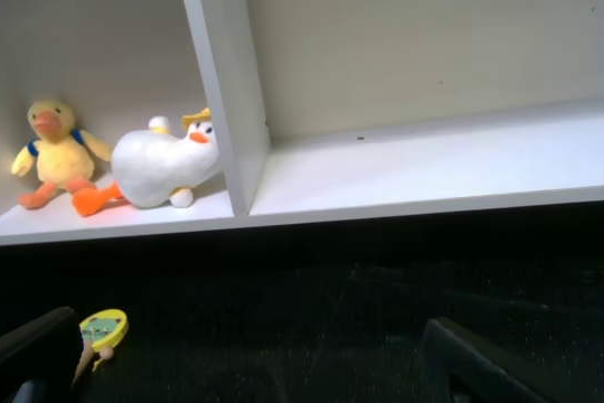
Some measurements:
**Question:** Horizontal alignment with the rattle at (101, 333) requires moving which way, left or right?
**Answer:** Left

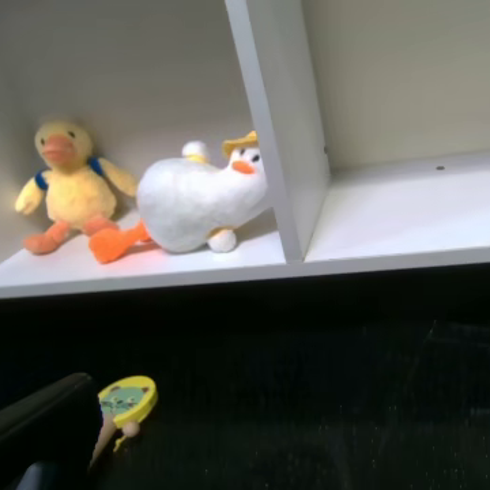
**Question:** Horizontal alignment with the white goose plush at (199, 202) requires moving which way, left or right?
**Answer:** Left

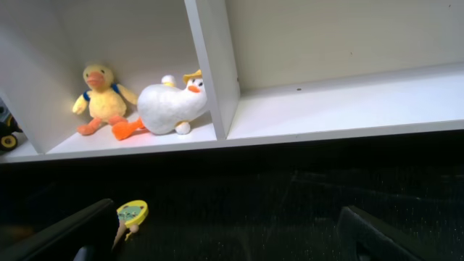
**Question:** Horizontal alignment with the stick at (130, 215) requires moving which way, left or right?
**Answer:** Left

